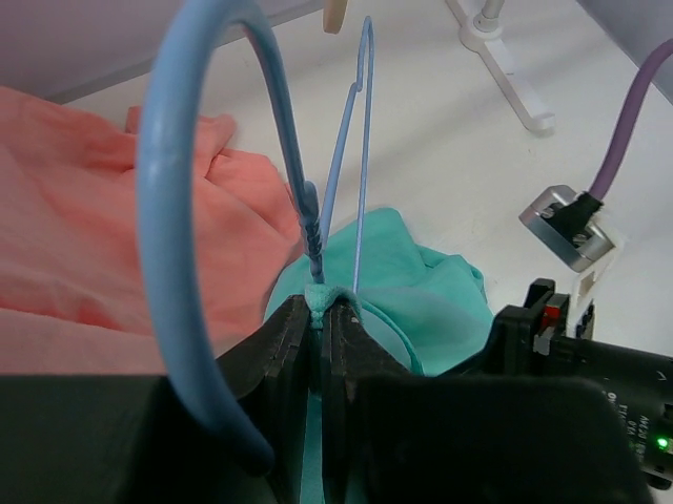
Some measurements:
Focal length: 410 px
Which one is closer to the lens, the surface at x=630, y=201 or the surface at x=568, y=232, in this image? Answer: surface at x=568, y=232
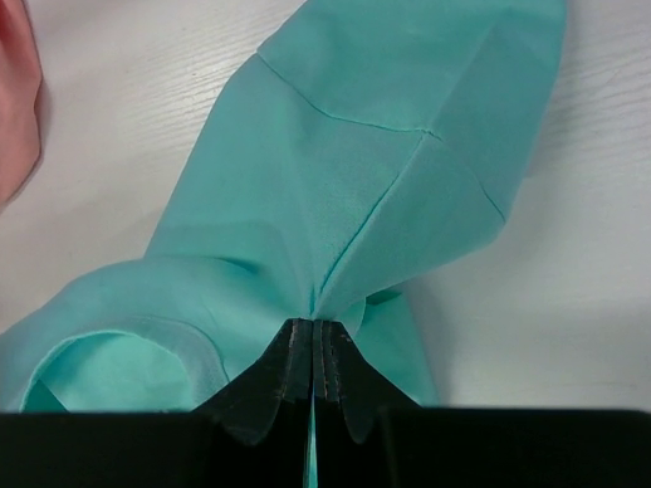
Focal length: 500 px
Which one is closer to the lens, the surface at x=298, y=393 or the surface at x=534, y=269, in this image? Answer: surface at x=298, y=393
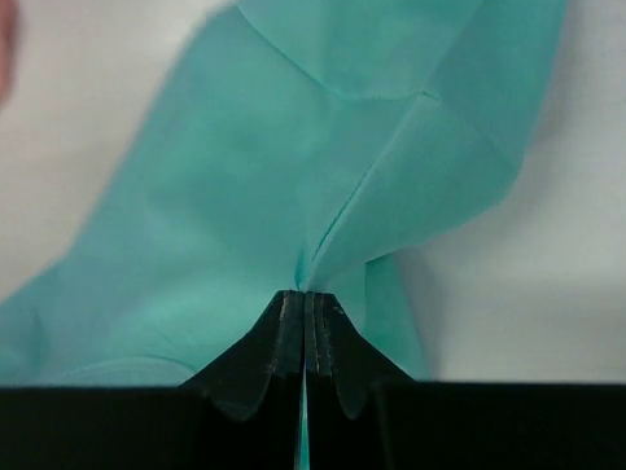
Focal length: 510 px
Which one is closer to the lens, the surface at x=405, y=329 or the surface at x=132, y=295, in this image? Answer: surface at x=405, y=329
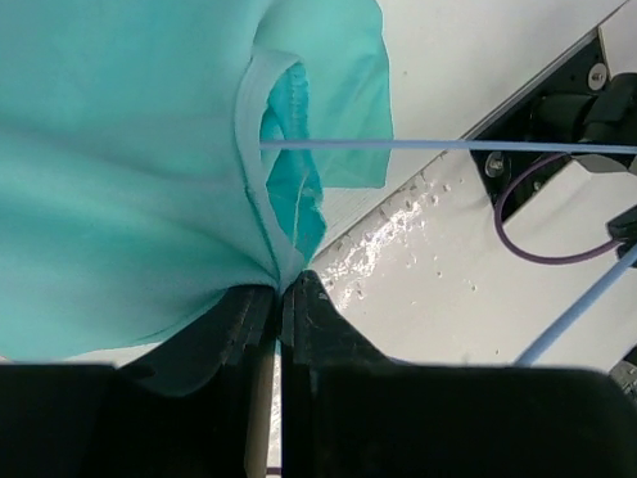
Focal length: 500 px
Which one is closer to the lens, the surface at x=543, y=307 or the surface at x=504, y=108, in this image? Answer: surface at x=504, y=108
